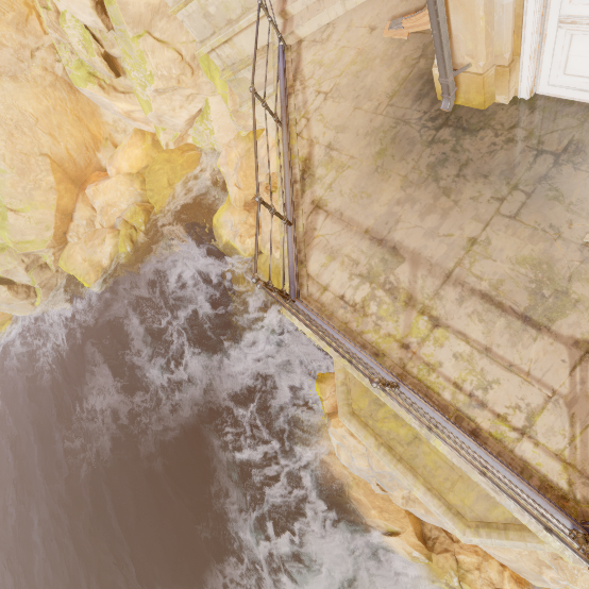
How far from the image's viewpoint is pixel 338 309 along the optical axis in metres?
4.87

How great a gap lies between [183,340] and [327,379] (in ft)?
31.2

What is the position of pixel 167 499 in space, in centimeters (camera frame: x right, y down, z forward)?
(-592, 951, 1642)

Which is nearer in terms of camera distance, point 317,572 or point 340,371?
point 340,371

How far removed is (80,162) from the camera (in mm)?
21513

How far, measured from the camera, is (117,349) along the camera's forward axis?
70.0 ft

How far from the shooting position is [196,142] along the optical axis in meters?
21.4

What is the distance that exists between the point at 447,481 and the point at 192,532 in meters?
12.1

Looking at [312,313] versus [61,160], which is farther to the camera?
[61,160]

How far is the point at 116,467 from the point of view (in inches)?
733

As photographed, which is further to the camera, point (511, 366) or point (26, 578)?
point (26, 578)

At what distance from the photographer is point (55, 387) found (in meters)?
23.4

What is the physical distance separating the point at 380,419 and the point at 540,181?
7.31 m

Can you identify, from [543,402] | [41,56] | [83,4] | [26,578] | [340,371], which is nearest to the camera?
[543,402]

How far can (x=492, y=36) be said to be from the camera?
3748mm

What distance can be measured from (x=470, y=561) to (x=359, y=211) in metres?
10.2

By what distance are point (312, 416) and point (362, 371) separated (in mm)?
10625

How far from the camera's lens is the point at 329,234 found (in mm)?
5299

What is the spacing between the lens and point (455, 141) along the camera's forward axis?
4.67 metres

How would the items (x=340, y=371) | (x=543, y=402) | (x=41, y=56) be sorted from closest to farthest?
(x=543, y=402), (x=340, y=371), (x=41, y=56)

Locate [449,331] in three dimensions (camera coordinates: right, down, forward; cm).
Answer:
(186, 43, 409)

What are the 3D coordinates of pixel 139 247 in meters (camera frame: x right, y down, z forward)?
(-9.97, -3.10, 21.95)

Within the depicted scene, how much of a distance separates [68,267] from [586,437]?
27.0m
